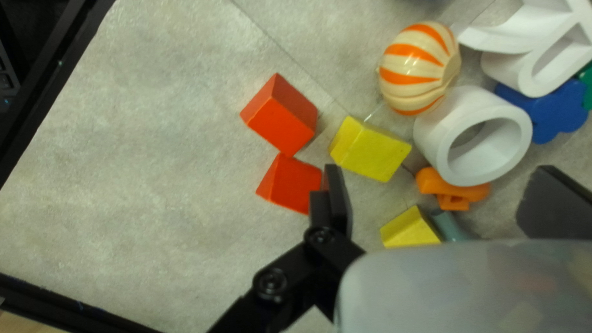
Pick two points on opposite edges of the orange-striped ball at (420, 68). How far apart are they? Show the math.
Actual size ≈ 4.2 cm
Edges: (390, 44), (447, 90)
Apparent size = √((447 - 390)² + (90 - 44)²) = 73 px
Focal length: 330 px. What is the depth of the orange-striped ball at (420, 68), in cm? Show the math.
Distance from the camera = focal length · actual size / apparent size = 330 · 4.2 / 73 = 19.0 cm
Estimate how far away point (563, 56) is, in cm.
20.3
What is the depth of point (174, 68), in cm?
21.5
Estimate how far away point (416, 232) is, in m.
0.275
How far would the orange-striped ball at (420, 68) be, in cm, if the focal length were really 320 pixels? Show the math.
Distance from the camera = focal length · actual size / apparent size = 320 · 4.2 / 73 = 18.4 cm
